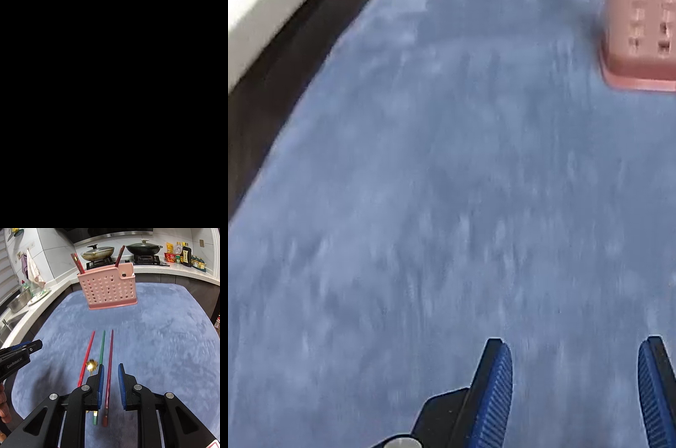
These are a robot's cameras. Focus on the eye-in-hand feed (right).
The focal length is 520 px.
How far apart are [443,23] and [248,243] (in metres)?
0.24

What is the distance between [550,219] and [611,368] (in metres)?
0.09

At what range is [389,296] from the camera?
0.27 meters

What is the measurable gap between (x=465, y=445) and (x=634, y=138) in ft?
0.85

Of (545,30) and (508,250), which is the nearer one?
(508,250)

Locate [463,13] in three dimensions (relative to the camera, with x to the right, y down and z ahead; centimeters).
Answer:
(0.4, -18.4, 43.1)

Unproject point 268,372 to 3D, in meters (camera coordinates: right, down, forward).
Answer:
(-0.099, 0.076, 0.253)

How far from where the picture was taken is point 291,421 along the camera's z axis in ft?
0.77

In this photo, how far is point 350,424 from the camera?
0.23 m

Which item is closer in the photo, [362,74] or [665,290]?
[665,290]

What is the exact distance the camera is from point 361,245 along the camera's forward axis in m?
0.29

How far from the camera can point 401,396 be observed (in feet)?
0.76

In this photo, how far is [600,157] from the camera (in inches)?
11.67

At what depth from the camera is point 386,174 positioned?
321 mm

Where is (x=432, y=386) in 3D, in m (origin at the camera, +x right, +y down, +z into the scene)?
(-0.011, 0.074, 0.231)

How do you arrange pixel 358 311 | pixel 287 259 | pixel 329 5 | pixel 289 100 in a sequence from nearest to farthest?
pixel 358 311, pixel 287 259, pixel 289 100, pixel 329 5

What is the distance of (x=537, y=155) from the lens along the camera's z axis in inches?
12.08

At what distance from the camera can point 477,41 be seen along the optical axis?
398mm

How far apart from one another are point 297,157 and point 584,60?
217mm

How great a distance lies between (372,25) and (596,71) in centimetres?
21.1

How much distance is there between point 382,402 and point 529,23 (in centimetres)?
31.5

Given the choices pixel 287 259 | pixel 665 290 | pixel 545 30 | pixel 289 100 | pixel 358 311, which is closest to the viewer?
pixel 665 290
